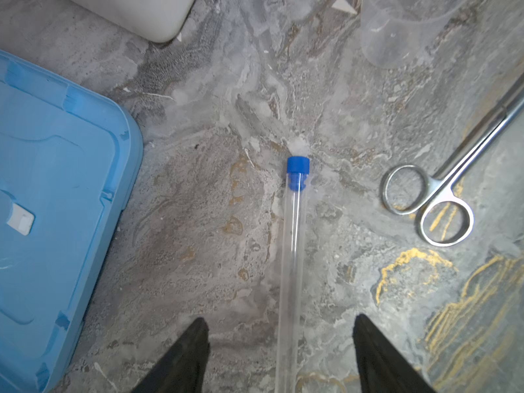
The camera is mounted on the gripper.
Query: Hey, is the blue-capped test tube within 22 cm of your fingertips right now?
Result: yep
